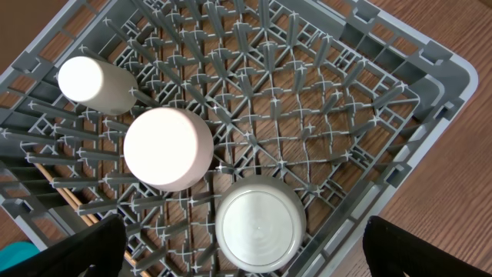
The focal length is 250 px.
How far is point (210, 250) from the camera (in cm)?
34.1
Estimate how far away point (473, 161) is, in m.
0.35
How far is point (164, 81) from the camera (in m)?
0.41
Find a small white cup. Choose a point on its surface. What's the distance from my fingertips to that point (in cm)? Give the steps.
Where the fingertips would meet: at (243, 229), depth: about 9.5 cm
Small white cup: at (96, 83), depth: about 30.7 cm
Ahead = object depth - fingertip depth = 30.7 - 9.5 = 21.2 cm
Right of the fingertips: about -18.2 cm
Down from the fingertips: about -10.1 cm
Distance = sqrt(ahead^2 + right^2 + down^2) = sqrt(21.2^2 + (-18.2)^2 + (-10.1)^2) = 29.7 cm
